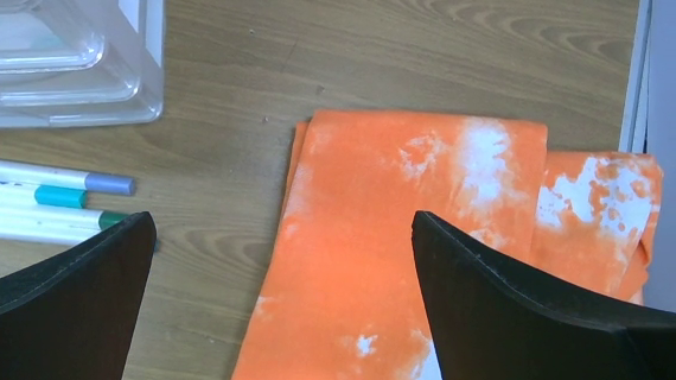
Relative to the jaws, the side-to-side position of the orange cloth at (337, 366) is 3 cm right.
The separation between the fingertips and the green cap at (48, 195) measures 23 cm.
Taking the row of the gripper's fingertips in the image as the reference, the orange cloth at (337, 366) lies below it.
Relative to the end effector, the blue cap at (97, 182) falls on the left.
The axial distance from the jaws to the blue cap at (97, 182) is 11 cm.
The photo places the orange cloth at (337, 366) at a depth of 31 cm.
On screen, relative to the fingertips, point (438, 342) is lower.
